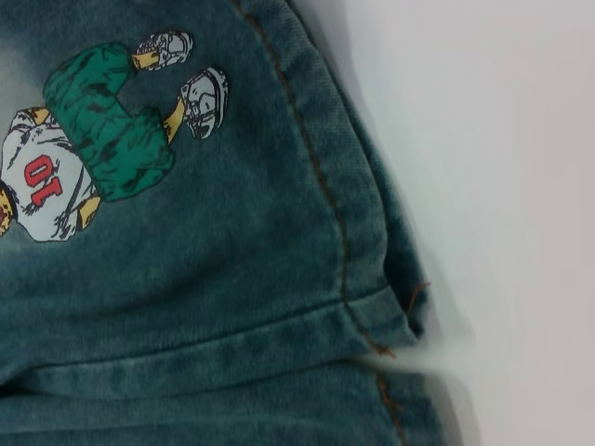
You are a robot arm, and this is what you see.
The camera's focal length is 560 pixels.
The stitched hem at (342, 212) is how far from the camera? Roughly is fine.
About 18 cm.

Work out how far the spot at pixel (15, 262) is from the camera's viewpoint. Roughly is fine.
About 26 cm.

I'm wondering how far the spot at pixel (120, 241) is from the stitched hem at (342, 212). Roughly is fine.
About 10 cm.

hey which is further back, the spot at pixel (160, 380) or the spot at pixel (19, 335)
The spot at pixel (19, 335).

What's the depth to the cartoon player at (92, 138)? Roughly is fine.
About 21 cm.

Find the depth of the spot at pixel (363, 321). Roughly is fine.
About 17 cm.

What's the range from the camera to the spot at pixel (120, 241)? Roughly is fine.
About 22 cm.

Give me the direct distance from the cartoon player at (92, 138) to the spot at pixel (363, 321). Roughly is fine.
About 12 cm.

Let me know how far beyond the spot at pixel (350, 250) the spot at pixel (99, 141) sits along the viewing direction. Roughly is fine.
About 3 cm.

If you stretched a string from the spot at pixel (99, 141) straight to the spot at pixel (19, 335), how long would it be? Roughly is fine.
About 10 cm.

